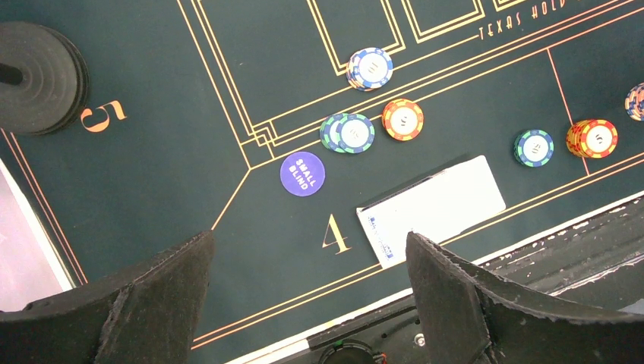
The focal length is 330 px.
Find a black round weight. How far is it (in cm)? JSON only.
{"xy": [43, 67], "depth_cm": 31.2}
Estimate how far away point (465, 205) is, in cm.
34.2
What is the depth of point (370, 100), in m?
0.346
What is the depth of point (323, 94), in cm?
34.3
